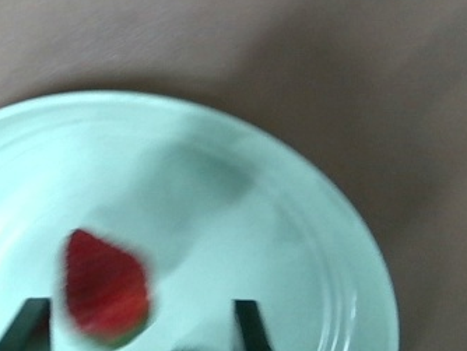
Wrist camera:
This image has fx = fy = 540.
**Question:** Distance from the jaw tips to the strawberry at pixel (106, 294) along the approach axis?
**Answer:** Roughly 18mm.

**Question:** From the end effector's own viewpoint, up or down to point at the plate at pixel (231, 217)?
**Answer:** Up.

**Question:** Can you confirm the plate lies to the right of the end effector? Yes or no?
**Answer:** Yes.

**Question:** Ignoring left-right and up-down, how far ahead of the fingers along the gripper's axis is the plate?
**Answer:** Roughly 39mm.

